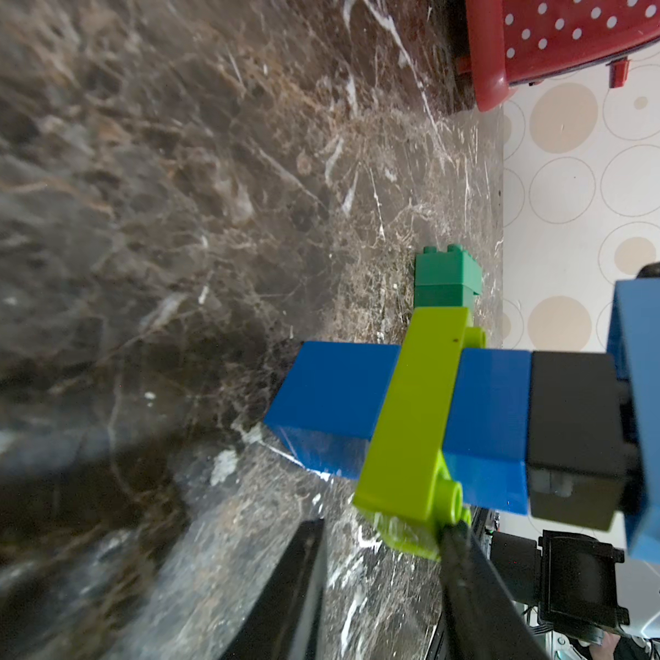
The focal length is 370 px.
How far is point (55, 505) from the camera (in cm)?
6.8
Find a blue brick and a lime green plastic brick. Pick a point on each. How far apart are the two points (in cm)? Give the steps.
Blue brick: at (486, 434), depth ≈ 9.0 cm
Lime green plastic brick: at (409, 496), depth ≈ 8.6 cm
Gap in the image plane ≈ 2.3 cm
Depth gap = 9.0 - 8.6 = 0.4 cm
Distance = √(gap in the image plane² + depth gap²) = √(2.3² + 0.4²) = 2.3 cm
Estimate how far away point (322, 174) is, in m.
0.143
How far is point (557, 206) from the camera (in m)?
0.654
